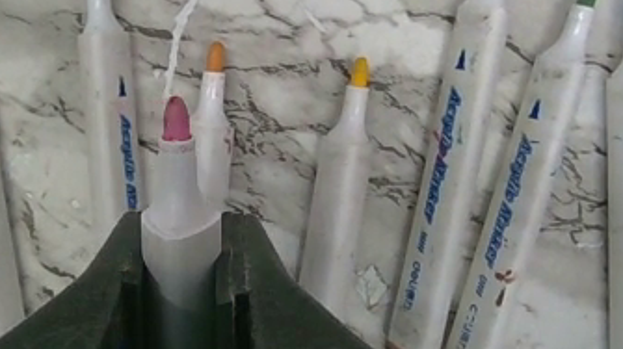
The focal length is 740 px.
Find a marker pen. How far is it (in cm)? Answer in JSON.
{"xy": [558, 73], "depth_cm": 17.1}
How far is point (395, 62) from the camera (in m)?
0.181
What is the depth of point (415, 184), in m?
0.184
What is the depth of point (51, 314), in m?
0.092
